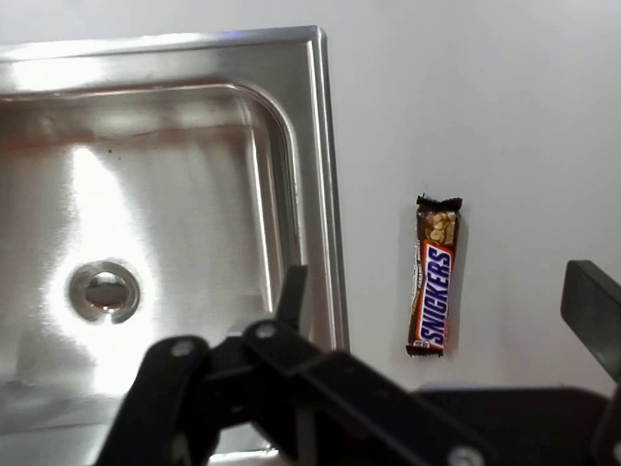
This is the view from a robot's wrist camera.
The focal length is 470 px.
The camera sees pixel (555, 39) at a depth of 32.9 cm.
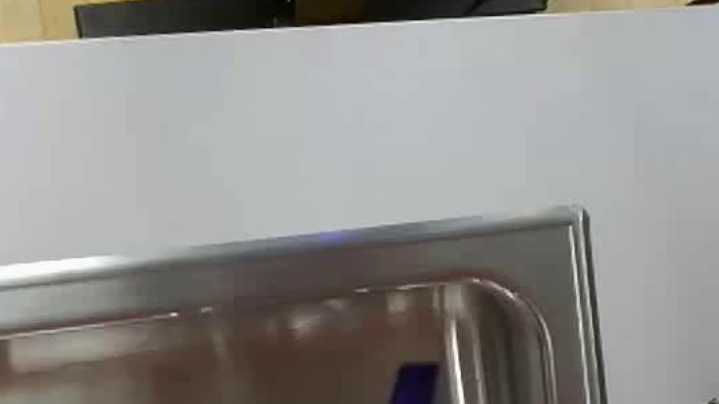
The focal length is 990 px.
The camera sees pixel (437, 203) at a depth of 56.1 cm.
